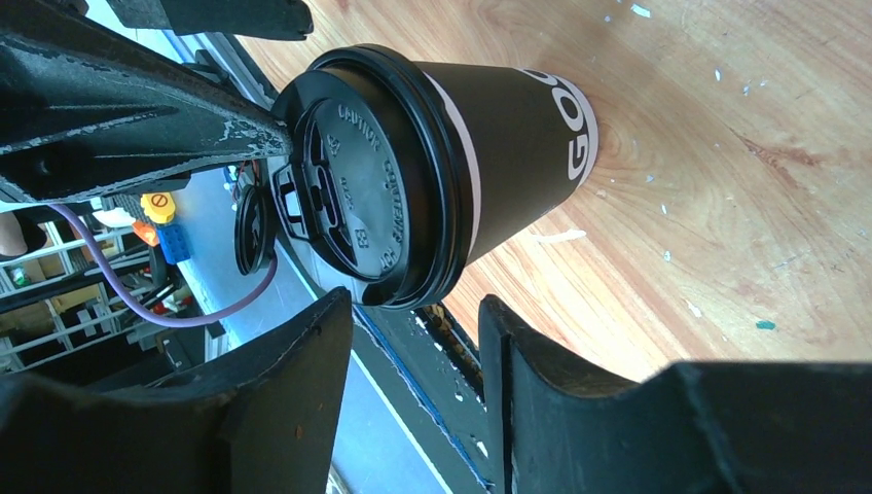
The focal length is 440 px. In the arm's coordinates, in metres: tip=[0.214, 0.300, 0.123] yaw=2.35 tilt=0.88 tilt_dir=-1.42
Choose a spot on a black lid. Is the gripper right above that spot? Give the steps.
Black lid: at (361, 182)
Going straight down, the gripper lands at: (414, 297)
Offset right in the picture ≈ -0.009 m
Offset up in the picture ≈ 0.041 m
Picture right, in the arm's axes = (cos(yaw), sin(yaw)) = (cos(2.35), sin(2.35)) = (-0.703, 0.711)
Picture up, in the arm's axes = (-sin(yaw), cos(yaw)) = (-0.711, -0.703)
Move = offset right * picture right + offset up * picture up = -0.009 * (-0.703, 0.711) + 0.041 * (-0.711, -0.703) = (-0.023, -0.035) m
Target = tip + move = (0.214, 0.300) + (-0.023, -0.035) = (0.191, 0.265) m
Length of the move = sqrt((-0.023)^2 + (-0.035)^2) = 0.042 m
Lined up (within 0.02 m)? 0.042 >= 0.02, so no
